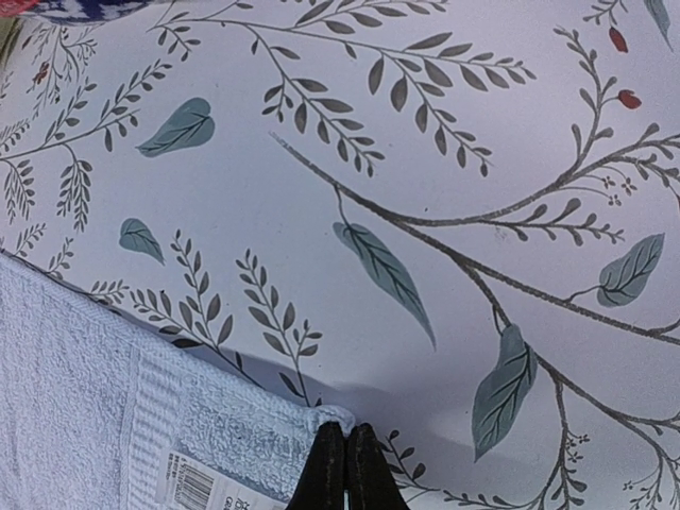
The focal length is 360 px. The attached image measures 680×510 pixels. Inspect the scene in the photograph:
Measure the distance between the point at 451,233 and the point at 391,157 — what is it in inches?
1.02

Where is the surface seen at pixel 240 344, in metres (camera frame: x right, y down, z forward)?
(-0.030, 0.027, 0.102)

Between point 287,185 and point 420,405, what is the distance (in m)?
0.07

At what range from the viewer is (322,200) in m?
0.10

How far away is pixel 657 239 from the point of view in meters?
0.08

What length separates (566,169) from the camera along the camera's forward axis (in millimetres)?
87

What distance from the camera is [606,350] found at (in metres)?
0.08

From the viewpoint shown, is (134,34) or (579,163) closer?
(579,163)

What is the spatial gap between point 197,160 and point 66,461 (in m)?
0.15

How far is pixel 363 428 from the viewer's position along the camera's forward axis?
0.09 metres

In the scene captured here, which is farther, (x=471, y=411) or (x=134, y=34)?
(x=134, y=34)

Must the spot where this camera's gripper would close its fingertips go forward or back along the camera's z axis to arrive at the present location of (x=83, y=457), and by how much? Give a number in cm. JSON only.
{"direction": "forward", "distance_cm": 2.0}

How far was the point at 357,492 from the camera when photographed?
0.206 ft

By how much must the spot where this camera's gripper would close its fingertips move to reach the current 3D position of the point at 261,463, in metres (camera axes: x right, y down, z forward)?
(-0.026, 0.014, 0.005)

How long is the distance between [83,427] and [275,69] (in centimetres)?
15.8

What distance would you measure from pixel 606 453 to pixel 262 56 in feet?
0.56

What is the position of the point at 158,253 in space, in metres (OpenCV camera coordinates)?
(-0.060, 0.000, 0.108)

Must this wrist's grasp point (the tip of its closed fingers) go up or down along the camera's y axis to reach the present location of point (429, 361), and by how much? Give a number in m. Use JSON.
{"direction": "up", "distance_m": 0.023}

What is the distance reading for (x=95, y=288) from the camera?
0.373 feet

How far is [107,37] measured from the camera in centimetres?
11.8

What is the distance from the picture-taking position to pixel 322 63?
100 millimetres

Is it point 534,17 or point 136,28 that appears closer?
point 534,17

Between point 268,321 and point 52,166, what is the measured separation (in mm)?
122

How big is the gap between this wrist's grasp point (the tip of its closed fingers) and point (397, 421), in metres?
0.01

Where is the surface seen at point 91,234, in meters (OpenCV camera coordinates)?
(-0.094, -0.007, 0.115)
